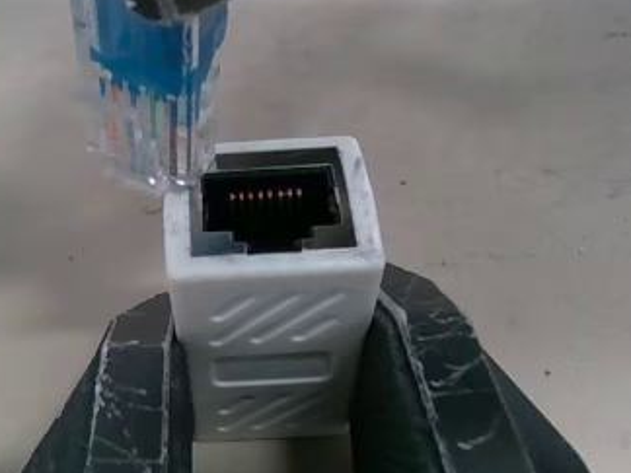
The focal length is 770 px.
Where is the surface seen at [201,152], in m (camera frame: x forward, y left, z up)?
(0.084, 0.013, 0.009)

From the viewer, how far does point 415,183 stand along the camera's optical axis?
0.123 metres

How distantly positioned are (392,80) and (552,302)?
0.050 m

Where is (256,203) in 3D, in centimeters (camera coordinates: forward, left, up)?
(8.7, 0.7, 0.4)

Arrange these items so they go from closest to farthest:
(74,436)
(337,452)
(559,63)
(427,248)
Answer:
(74,436), (337,452), (427,248), (559,63)

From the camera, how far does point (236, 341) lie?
8.2cm

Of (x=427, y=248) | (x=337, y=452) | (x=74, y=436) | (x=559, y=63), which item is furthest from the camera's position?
(x=559, y=63)

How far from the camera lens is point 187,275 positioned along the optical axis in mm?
76

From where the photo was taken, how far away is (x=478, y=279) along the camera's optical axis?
4.36 inches

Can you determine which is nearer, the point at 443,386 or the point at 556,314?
the point at 443,386

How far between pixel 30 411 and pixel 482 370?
0.054 meters

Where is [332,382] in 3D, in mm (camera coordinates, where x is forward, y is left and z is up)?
(88, -2, -17)

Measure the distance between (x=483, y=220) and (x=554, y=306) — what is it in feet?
0.055

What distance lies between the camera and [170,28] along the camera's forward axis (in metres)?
0.074

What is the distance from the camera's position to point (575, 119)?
0.443ft

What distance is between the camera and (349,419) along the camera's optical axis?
91 mm

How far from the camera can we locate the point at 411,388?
0.071 meters

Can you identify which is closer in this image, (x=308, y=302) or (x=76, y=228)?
(x=308, y=302)

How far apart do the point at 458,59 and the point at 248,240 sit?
0.074 metres

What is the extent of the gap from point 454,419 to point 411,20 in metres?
0.101

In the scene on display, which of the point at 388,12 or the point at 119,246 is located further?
the point at 388,12

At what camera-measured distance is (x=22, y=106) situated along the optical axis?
12.9 cm
